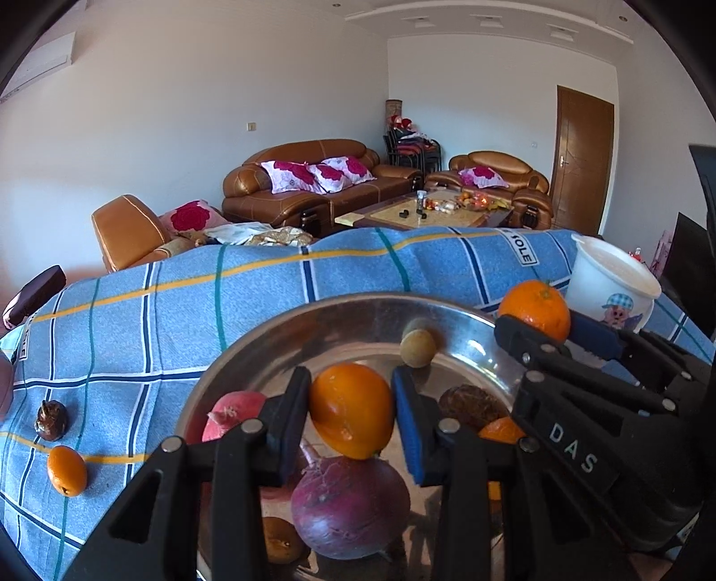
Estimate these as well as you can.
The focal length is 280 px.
Order the spot at pixel [329, 200] and the spot at pixel [271, 419] by distance to the camera: which is closest?
the spot at pixel [271, 419]

Order the spot at pixel [407, 164] and the spot at pixel [550, 359] by distance to the camera: which is closest?
the spot at pixel [550, 359]

Order the spot at pixel [470, 128] and the spot at pixel [500, 292] by distance to the camera: which is closest?
the spot at pixel [500, 292]

Depth to the spot at pixel [137, 166], please.
4.8 ft

Based on this photo, what's the distance between the spot at pixel [137, 166] and the spot at pixel [407, 164]?
10.7 ft

I need the actual distance from the spot at pixel [329, 200] to the spot at pixel [470, 128], not the on-screen one.
8.9 ft

Estimate the distance that separates the spot at pixel [550, 359] and the spot at pixel [500, 292].
0.6 ft

